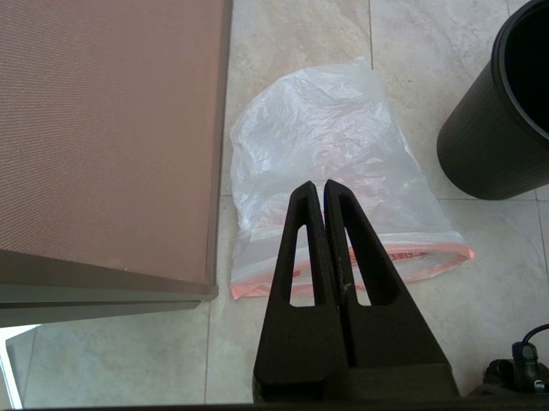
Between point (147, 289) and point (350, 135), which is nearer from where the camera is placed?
point (147, 289)

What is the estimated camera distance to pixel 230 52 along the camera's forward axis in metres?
0.784

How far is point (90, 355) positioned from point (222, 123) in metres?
0.484

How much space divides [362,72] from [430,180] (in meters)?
0.259

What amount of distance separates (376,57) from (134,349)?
72.9 centimetres

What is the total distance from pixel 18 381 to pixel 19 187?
0.610 m

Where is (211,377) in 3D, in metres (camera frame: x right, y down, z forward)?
(-0.108, 0.294, 0.628)

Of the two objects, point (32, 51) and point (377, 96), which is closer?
point (32, 51)

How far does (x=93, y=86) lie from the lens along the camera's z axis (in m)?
0.290

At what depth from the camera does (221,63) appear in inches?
28.39

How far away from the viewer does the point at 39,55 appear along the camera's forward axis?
231mm

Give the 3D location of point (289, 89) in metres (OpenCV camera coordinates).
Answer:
(0.025, -0.203, 0.651)

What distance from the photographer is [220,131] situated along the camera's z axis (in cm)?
71.1

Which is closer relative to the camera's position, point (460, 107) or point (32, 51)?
point (32, 51)

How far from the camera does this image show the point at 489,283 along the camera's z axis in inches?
25.40

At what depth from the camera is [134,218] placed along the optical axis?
1.187ft

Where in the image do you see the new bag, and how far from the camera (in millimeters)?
(324, 132), 722 millimeters

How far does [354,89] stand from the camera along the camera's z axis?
0.741 metres
